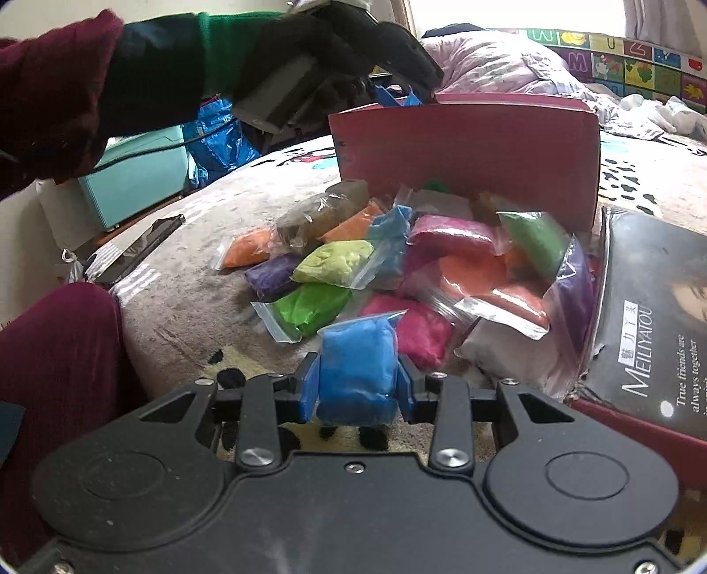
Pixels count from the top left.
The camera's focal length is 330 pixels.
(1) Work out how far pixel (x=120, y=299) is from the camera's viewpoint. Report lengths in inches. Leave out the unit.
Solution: 11.9
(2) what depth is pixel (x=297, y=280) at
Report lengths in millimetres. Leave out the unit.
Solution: 228
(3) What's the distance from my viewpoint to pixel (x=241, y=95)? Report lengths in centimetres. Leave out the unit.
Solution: 20.4
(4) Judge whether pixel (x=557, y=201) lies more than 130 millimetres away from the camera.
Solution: yes
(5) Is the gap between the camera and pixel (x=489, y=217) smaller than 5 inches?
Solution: no
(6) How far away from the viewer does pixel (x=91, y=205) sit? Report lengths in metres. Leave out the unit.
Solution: 0.913
